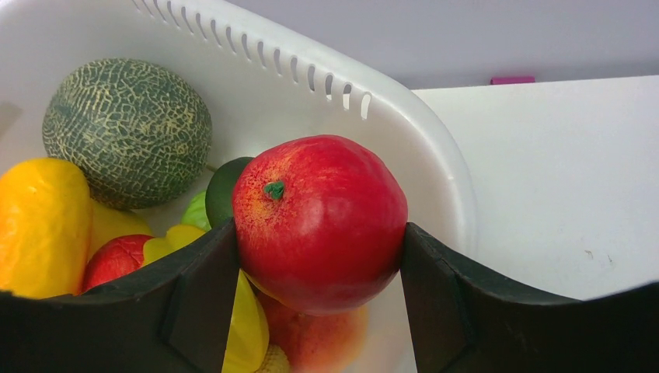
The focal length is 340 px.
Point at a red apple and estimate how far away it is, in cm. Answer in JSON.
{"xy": [320, 221], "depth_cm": 11.6}
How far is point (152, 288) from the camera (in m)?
0.073
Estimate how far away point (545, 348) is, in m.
0.055
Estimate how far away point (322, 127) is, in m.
0.225
